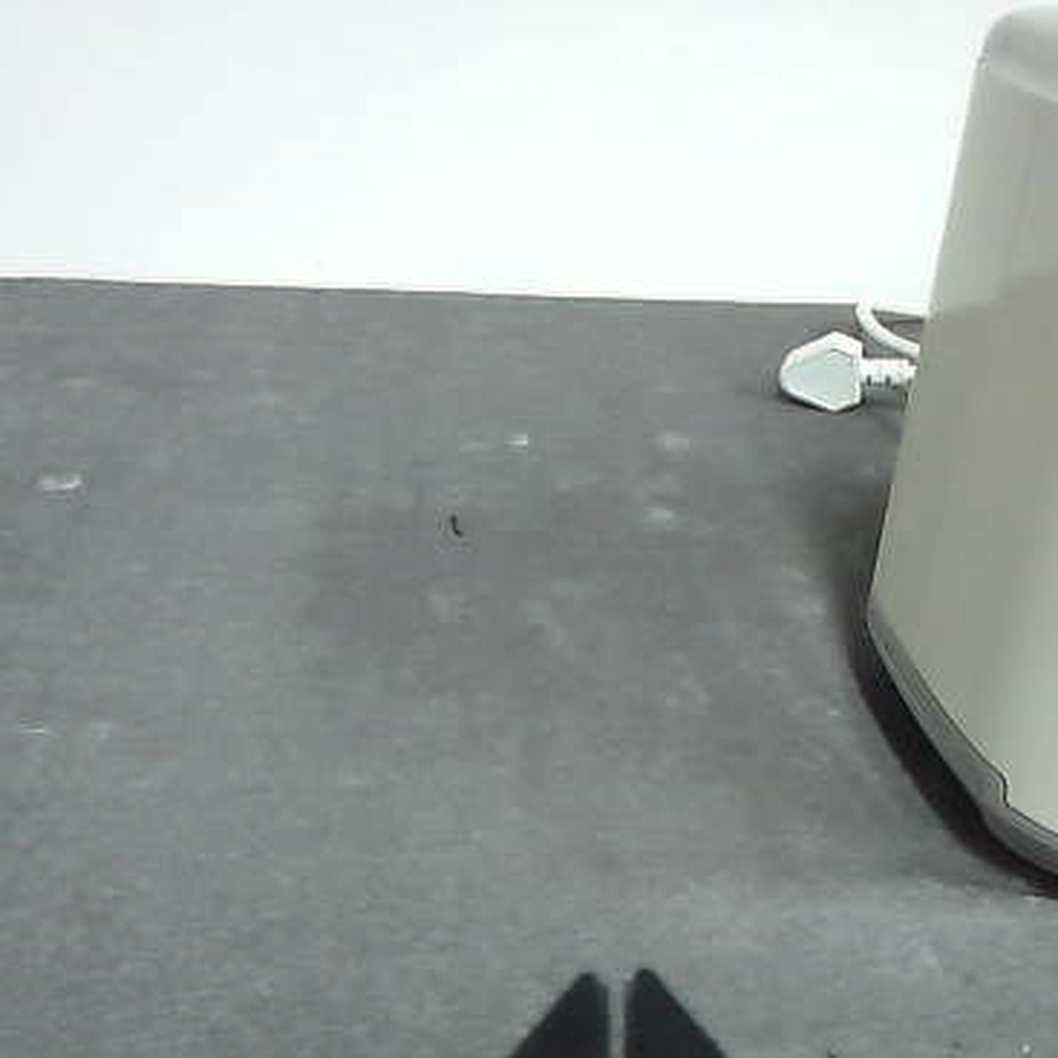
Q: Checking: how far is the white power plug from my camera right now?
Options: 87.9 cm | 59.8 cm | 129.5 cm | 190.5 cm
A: 59.8 cm
